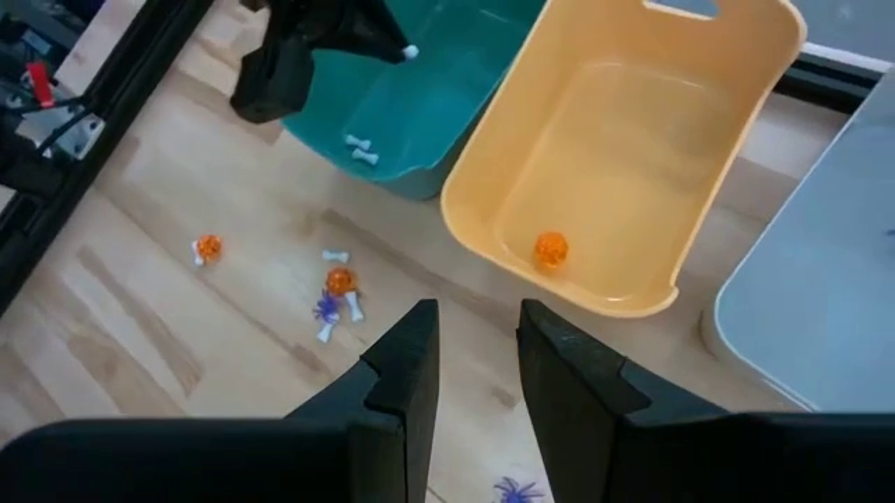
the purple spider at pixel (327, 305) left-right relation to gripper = left
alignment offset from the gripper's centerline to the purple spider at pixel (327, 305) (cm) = 10.6 left, 11.8 down
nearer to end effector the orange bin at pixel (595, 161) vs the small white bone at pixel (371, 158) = orange bin
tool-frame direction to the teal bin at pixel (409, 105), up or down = up
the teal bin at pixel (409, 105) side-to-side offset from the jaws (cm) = 4.2 left
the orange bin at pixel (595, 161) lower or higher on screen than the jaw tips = higher
